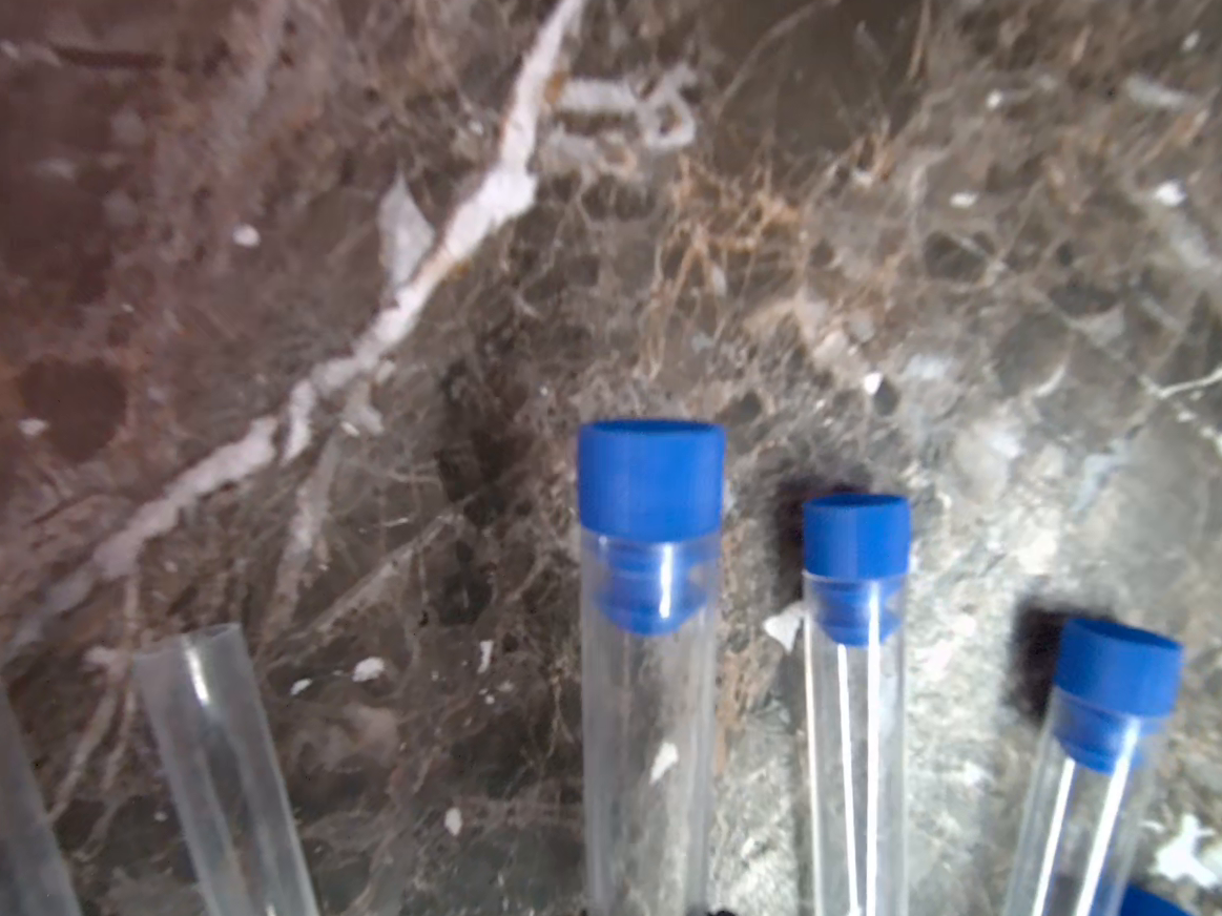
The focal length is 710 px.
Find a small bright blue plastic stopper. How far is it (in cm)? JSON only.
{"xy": [1121, 664], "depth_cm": 10.3}
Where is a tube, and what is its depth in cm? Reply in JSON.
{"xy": [197, 678], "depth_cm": 11.9}
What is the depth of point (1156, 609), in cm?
11.6
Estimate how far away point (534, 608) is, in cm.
11.8
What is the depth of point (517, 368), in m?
0.112
